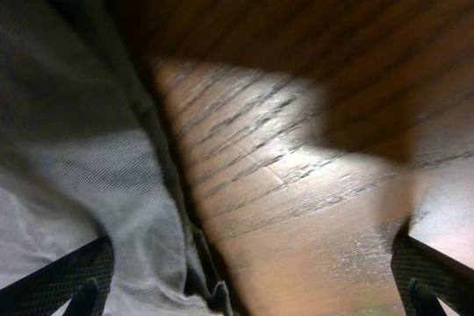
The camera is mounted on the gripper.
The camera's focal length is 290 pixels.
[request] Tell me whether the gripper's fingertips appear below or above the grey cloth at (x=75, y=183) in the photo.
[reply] below
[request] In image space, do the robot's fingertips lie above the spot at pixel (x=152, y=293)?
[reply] yes
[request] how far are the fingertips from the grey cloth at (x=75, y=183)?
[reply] 0.060 m
